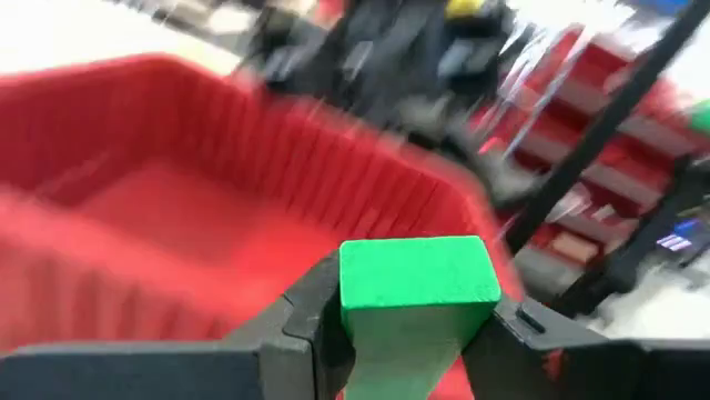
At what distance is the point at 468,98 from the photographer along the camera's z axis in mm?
270

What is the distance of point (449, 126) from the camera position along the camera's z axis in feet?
3.900

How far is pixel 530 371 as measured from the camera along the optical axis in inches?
2.29

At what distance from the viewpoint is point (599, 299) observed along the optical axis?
77.7cm

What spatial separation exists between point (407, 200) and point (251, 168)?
10.70 inches

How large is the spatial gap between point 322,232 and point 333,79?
1.284ft

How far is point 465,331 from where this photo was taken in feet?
0.266

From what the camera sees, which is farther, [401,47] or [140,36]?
[140,36]

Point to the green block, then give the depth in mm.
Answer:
(416,277), 73 mm

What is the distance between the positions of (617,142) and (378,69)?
8.028 feet

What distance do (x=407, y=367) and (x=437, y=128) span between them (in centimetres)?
111.8

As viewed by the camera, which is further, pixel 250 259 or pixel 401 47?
pixel 250 259

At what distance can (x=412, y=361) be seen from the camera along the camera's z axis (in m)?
0.094

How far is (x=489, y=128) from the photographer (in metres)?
2.545

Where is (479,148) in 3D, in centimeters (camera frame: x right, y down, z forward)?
(45.7, -20.9, 135.1)

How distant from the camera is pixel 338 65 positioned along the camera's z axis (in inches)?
10.89

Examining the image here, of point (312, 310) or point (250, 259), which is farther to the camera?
point (250, 259)

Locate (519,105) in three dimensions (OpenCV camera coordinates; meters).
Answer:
(1.014, -0.620, 2.246)
